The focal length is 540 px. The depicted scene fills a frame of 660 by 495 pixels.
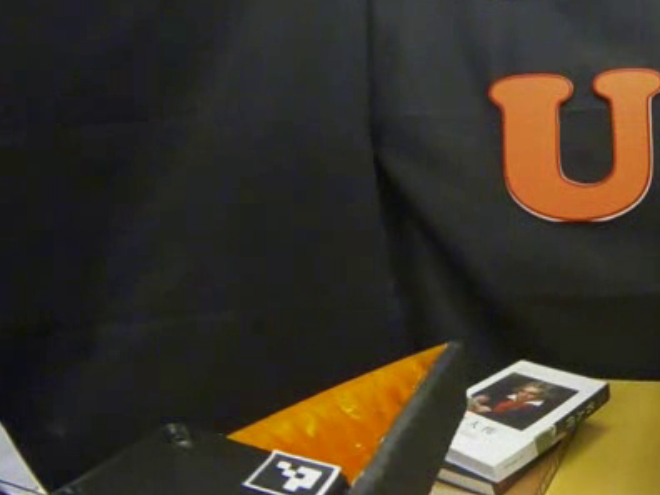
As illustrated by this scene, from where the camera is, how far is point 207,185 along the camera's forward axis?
2.738ft

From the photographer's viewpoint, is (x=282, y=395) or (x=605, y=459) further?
(x=282, y=395)

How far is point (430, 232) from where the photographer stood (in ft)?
3.229

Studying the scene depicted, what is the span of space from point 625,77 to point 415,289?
597mm

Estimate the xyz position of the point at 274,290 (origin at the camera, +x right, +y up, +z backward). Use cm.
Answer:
(-10.0, -8.4, -91.6)

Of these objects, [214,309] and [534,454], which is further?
[214,309]

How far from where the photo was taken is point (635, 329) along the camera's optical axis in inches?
31.23

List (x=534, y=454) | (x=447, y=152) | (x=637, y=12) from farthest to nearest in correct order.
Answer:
(x=447, y=152) → (x=637, y=12) → (x=534, y=454)

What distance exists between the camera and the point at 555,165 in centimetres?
81.2

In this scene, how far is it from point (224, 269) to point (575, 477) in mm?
605

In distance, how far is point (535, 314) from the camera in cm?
90.0

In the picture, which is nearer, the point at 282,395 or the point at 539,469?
the point at 539,469

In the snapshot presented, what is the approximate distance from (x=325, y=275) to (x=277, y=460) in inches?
33.70

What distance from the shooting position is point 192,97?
31.26 inches

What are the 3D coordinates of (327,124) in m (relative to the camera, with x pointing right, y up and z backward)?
(-0.009, 0.237, -0.921)

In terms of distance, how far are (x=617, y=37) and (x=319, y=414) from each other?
0.853 meters

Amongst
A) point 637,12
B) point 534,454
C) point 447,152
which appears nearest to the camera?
point 534,454

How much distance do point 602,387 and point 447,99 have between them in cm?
60.4

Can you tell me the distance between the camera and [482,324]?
0.984m

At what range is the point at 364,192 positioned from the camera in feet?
3.199

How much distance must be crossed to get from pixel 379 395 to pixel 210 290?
75.5 cm

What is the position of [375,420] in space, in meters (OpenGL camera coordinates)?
(0.006, -0.047, -0.126)

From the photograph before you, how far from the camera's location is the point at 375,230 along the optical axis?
1001mm
